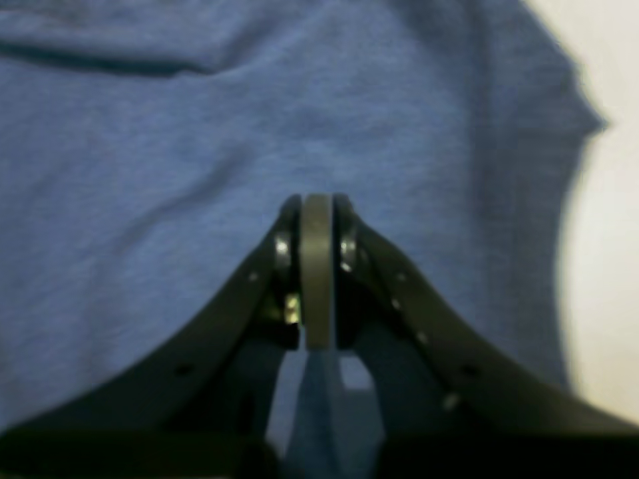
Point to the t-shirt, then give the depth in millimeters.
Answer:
[121, 165], 186 millimeters

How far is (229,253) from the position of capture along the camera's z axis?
0.163 m

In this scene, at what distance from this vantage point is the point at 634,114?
4.96 inches

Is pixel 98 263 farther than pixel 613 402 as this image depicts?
Yes

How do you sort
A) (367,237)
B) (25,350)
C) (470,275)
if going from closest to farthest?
(367,237) → (470,275) → (25,350)

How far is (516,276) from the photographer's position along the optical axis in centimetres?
12.7

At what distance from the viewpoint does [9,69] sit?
0.716ft

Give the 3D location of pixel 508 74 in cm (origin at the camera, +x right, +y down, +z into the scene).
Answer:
(7.5, -6.5, 13.8)

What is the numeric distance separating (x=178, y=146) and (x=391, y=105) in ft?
0.332

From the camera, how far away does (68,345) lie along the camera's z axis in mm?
178

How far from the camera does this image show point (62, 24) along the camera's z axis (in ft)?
0.687

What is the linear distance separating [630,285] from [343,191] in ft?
0.363

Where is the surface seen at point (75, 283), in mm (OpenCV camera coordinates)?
(-115, 21, 182)

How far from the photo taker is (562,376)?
12.0cm

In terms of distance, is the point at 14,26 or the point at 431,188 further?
the point at 14,26

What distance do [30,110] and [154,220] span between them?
10.8 cm

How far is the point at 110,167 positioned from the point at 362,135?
0.126 metres

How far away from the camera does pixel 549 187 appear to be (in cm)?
12.9
